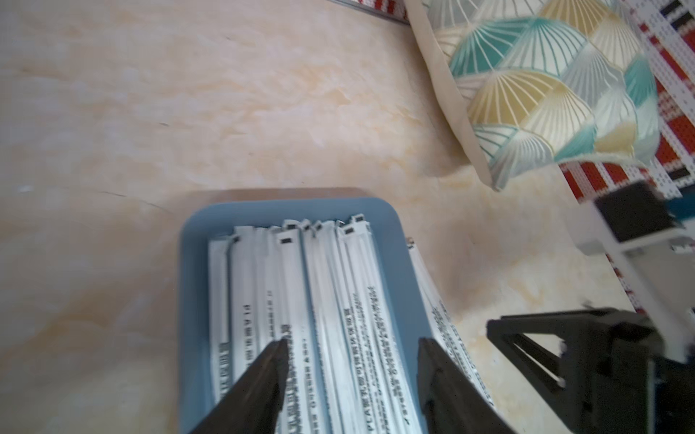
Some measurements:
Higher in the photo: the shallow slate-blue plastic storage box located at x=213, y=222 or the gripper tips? the shallow slate-blue plastic storage box located at x=213, y=222
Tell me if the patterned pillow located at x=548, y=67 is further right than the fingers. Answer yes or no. yes
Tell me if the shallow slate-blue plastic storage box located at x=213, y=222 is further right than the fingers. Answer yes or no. no
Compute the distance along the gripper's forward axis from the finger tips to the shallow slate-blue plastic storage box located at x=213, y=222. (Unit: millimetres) about 106 mm
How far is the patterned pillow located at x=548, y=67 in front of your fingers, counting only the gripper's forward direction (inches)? about 9.9 in
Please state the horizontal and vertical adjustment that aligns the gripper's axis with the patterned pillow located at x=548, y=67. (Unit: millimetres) right 225 mm, up 103 mm
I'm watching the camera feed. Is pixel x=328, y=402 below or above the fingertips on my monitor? below
